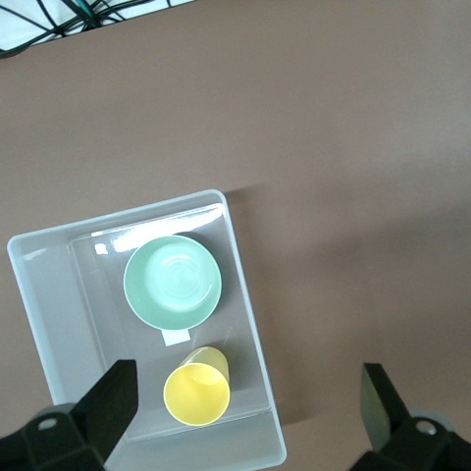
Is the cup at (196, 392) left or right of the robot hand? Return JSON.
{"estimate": "left"}

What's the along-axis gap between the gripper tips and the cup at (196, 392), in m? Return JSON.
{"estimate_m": 0.309}

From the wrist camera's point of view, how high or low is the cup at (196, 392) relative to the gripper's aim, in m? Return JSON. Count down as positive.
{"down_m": 0.161}

